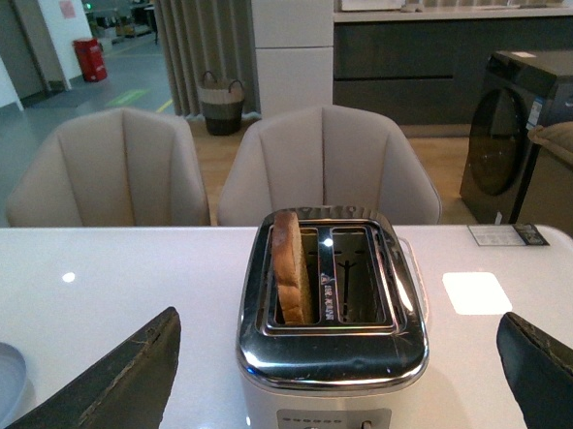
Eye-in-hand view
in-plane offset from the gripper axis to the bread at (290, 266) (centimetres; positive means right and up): (-2.2, -11.4)
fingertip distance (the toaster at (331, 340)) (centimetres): 19.7
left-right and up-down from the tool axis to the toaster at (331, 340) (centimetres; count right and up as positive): (1.0, -14.2)
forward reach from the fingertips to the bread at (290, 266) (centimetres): 19.2
